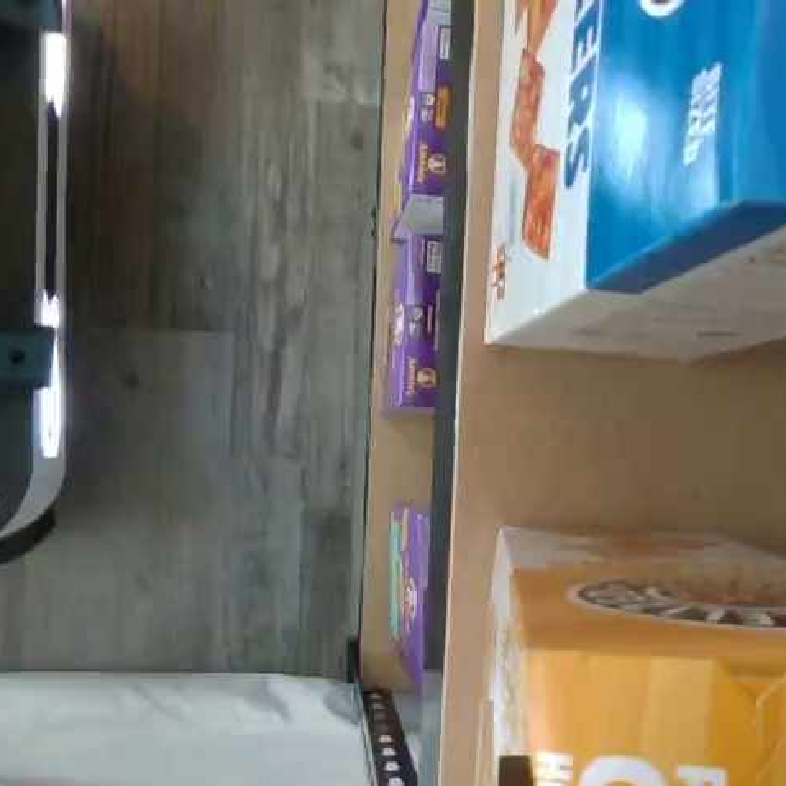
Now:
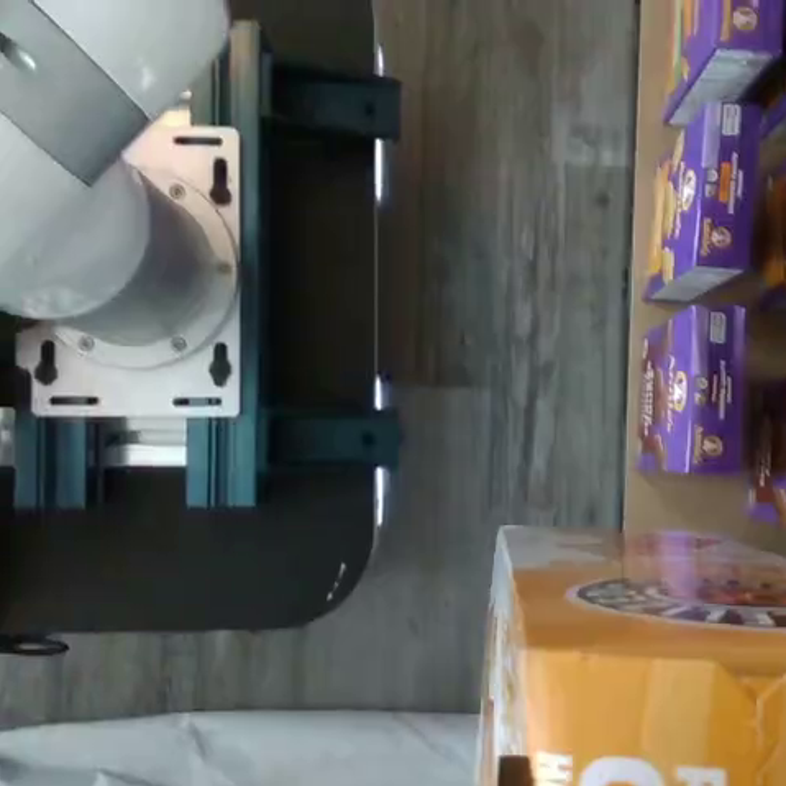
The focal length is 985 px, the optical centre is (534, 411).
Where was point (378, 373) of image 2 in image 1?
[45, 288]
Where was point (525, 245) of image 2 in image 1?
[272, 184]
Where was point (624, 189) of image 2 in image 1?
[377, 129]
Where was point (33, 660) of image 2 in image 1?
out of view
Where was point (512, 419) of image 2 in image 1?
[257, 365]
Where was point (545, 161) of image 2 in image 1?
[294, 97]
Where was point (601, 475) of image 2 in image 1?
[352, 424]
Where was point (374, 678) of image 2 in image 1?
[99, 639]
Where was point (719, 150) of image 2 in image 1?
[436, 74]
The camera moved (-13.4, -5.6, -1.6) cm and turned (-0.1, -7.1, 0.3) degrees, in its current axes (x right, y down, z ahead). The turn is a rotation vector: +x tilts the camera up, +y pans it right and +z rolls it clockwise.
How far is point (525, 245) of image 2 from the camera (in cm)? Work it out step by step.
In image 1: (272, 184)
Lens distortion: small
Corrected for the turn = (272, 184) rotated by (0.1, 7.1, -0.3) degrees = (398, 189)
Parallax in x = 398 - 525 = -127 px
Pixels from centre = 398 - 534 = -136 px
Depth = (focal length * move right - pixels from centre * move ahead) / parallax = (985 * (-13.4) - (-136) * (-1.6)) / (-127) = (-13199 - 217.6) / (-127) = -13416.6 / (-127) = 105.6 cm
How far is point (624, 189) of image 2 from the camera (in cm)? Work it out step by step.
In image 1: (377, 129)
Lens distortion: small
Corrected for the turn = (377, 129) rotated by (0.1, 7.1, -0.3) degrees = (499, 131)
Parallax in x = 499 - 624 = -125 px
Pixels from centre = 499 - 534 = -35 px
Depth = (focal length * move right - pixels from centre * move ahead) / parallax = (985 * (-13.4) - (-35) * (-1.6)) / (-125) = (-13199 - 56) / (-125) = -13255 / (-125) = 106.0 cm
